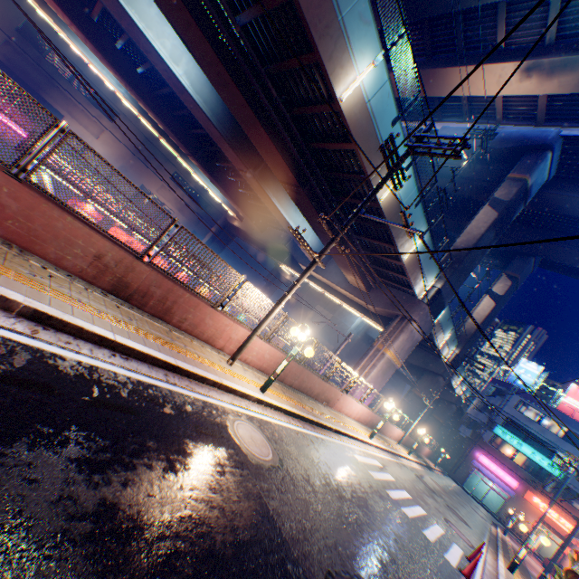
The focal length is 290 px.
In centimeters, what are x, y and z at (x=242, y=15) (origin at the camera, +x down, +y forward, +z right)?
(-945, 1000, -161)

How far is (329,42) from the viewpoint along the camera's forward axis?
937cm

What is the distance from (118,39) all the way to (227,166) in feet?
35.8

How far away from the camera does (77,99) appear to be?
36219 mm

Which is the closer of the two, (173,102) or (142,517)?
(142,517)

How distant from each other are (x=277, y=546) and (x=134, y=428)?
8.15 ft

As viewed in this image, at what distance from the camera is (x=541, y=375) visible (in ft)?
140

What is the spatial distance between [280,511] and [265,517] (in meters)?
0.51

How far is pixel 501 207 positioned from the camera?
2175 centimetres

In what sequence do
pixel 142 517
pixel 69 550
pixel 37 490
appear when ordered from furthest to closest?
pixel 142 517
pixel 37 490
pixel 69 550

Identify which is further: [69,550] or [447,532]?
[447,532]

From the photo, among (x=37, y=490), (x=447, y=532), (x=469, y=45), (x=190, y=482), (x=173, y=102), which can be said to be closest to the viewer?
(x=37, y=490)

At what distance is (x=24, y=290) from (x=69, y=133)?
2.80m

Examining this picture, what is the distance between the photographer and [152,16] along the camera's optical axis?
13.2 metres

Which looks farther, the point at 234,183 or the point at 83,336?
the point at 234,183

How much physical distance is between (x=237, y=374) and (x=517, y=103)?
89.2 ft

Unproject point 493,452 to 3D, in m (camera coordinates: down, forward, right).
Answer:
(22.09, 39.16, 27.59)

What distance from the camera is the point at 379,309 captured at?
885 inches

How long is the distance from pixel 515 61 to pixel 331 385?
886 inches

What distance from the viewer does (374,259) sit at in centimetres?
2111

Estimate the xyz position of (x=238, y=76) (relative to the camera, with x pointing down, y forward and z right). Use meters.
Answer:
(-8.36, 11.36, -2.01)

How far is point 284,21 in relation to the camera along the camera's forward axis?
31.1ft

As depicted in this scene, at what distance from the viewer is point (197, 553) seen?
296cm
